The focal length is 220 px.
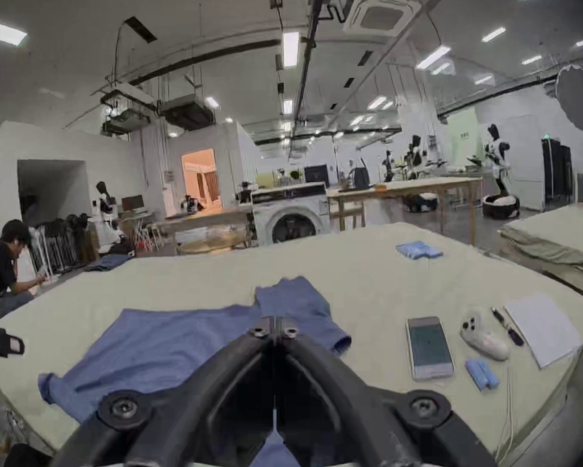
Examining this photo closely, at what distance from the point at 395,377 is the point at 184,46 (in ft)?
23.395

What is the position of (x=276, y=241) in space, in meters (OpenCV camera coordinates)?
(-0.119, 0.066, 1.766)

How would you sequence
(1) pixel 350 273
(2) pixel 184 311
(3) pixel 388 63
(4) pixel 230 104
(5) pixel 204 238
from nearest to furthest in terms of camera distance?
(2) pixel 184 311
(1) pixel 350 273
(5) pixel 204 238
(3) pixel 388 63
(4) pixel 230 104

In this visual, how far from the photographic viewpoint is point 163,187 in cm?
558.2

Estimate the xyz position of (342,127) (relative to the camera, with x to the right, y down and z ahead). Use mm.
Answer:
(2329, -4669, 8796)

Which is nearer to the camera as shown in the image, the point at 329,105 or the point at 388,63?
the point at 388,63

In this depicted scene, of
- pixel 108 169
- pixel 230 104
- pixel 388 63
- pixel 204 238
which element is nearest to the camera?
pixel 204 238

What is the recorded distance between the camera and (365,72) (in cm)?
714.4

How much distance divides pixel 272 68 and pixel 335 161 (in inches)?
179.25

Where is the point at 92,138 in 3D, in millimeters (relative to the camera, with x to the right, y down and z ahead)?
(-4841, -2295, 3430)

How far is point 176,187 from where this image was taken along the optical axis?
6.179 meters

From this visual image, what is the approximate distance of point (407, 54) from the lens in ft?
15.793

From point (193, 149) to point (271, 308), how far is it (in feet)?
22.641

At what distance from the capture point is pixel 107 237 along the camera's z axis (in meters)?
3.180

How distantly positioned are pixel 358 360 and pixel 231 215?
1.550 meters

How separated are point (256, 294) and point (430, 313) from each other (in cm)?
46.6

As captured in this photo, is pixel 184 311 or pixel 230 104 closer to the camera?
pixel 184 311

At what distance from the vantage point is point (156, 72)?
9.778 feet

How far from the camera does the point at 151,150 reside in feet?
17.264

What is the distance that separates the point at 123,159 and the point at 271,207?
5735mm

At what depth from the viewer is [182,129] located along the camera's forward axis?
6035mm

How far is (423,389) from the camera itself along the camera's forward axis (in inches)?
9.73

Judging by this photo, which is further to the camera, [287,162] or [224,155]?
[287,162]
